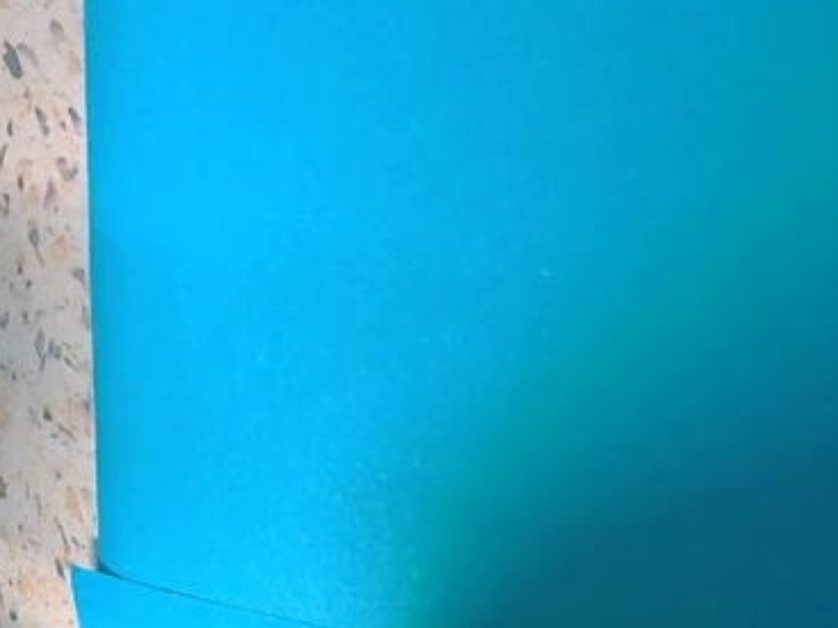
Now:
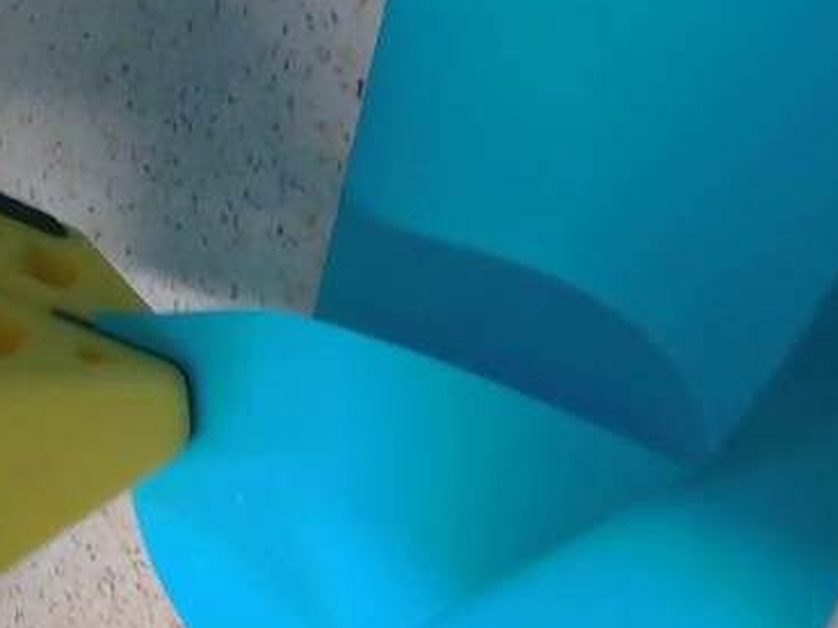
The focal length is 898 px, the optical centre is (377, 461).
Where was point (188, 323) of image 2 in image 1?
moved
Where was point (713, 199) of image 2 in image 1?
[704, 463]
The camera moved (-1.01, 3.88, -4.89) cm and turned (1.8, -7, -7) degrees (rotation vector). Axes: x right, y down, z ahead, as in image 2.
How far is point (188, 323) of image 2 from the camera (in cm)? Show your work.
In image 1: it moved, so can't triangulate
Depth by eye ≈ 13.1 cm
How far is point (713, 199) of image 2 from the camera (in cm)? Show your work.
In image 1: (704, 463)
Lens distortion: small
With the camera's turn undone = (704, 463) rotated by (-1.8, 7, 7) degrees = (830, 541)
Disparity in y = 541 - 199 = 342 px
Pixels from centre = 541 - 461 = 80 px
Depth = (focal length * move down - pixels from centre * move ahead) / disparity = (898 * 3.88 - 80 * (-4.89)) / 342 = (3484.24 - (-391.2)) / 342 = 3875.44 / 342 = 11.3 cm
